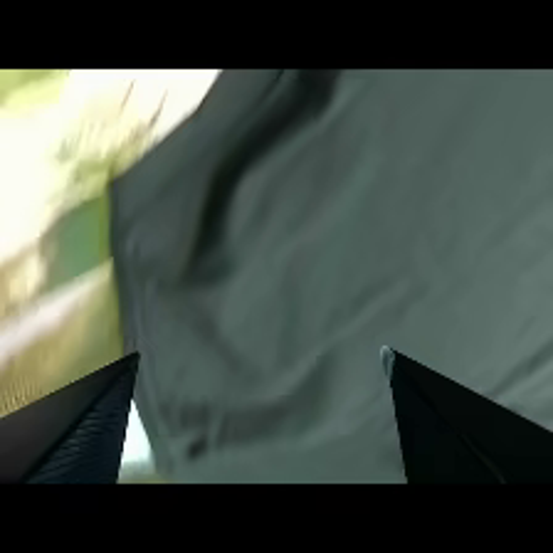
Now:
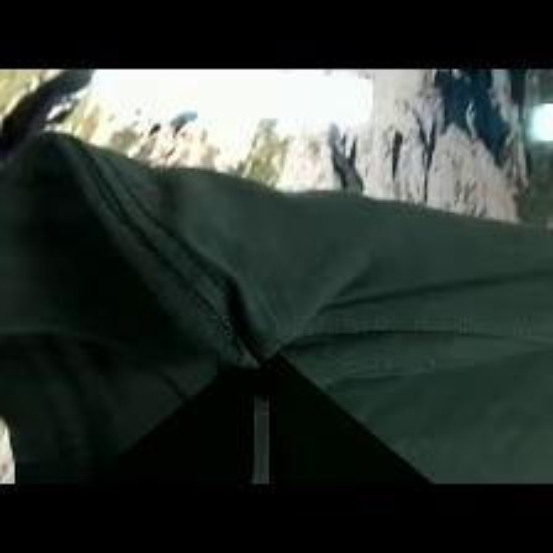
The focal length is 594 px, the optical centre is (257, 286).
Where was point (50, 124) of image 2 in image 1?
out of view
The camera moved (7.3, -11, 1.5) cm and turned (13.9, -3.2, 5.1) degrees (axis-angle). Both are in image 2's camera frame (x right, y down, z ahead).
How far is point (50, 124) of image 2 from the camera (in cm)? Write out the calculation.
Match in image 1: out of view, so can't triangulate
Estimated depth ≈ 20.0 cm
